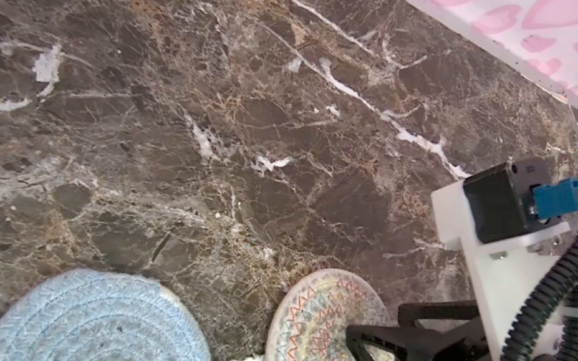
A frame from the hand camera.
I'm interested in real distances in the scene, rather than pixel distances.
How distant is the spot at pixel 138,51 from the spot at pixel 297,216? A rough figure will do.

~0.13 meters

How distant is the spot at pixel 229,174 from the spot at pixel 320,145? A rough figure will do.

~0.08 meters

How distant is the spot at pixel 151,122 from the spot at pixel 209,144? A rough figure will do.

~0.04 meters

Give me the depth of the spot at pixel 138,51. A rough figure will do.

~0.25 meters

Does the gap between the lens and the spot at pixel 209,144 exceed 0.1 meters? (yes/no)

yes

From the camera's viewpoint, is the spot at pixel 125,257 closer in than the spot at pixel 297,216? (yes/no)

yes

